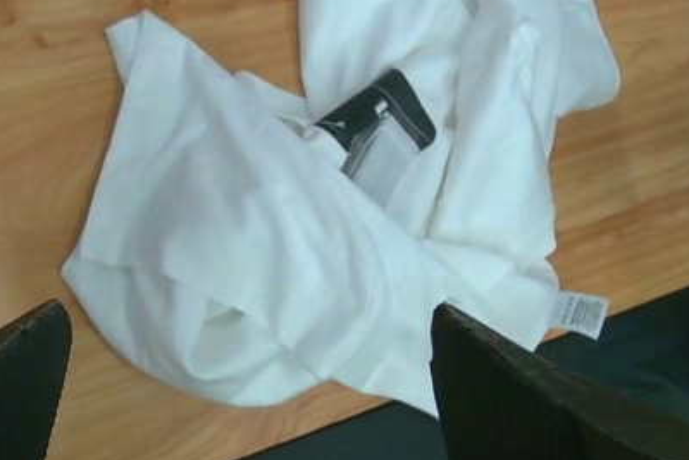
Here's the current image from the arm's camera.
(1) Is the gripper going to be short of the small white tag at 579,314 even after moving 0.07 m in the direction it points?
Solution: Yes.
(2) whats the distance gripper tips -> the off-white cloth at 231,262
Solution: 0.198 m.
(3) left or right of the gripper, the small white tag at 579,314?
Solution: Right.
